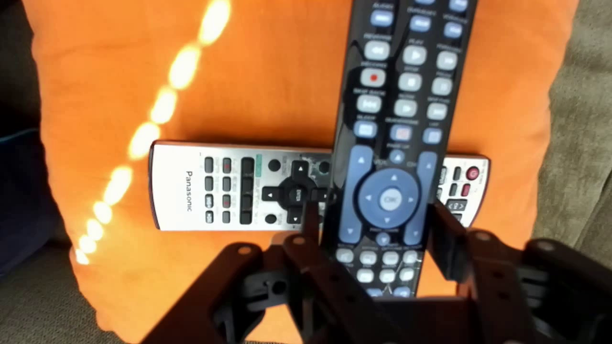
Which is further into the scene, the black remote @ (394, 153) or the grey remote @ (177, 182)?
[A] the black remote
[B] the grey remote
-> [B] the grey remote
How far does the camera sit from the surface at (124, 17)?
[A] 0.093 metres
[B] 0.180 metres
[C] 0.346 metres
[D] 0.048 metres
-> [B] 0.180 metres
Estimate, in the real 3D scene, the distance from the grey remote @ (177, 182) to the black remote @ (394, 153).
[A] 0.113 metres
[B] 0.067 metres
-> [A] 0.113 metres
If I'm looking through this camera, how far away is the surface at (189, 248)?
[A] 0.134 metres
[B] 0.223 metres
-> [B] 0.223 metres
For this image, determine the depth of the surface at (498, 111).
[A] 0.213 metres
[B] 0.442 metres
-> [A] 0.213 metres
